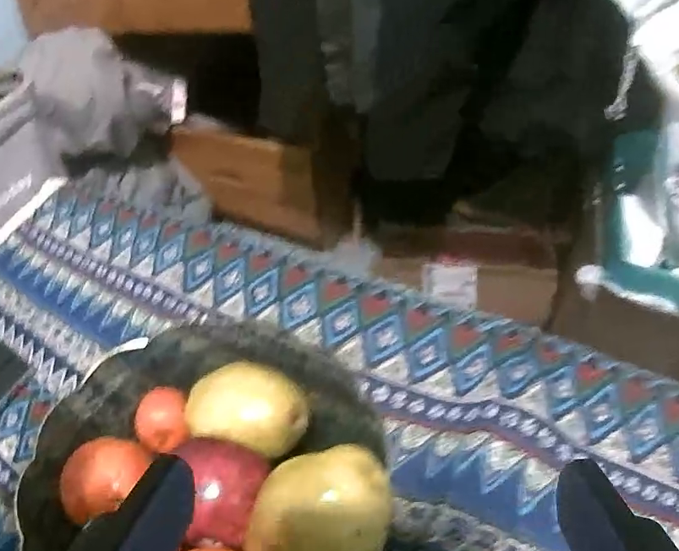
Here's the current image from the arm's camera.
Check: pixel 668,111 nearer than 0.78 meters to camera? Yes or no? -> yes
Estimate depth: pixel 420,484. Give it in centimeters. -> 29.2 centimeters
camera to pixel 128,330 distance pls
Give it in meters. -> 0.421 meters
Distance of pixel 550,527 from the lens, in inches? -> 10.3 inches
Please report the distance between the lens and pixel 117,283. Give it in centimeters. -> 45.7 centimeters
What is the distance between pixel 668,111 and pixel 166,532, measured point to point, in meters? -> 0.546 meters
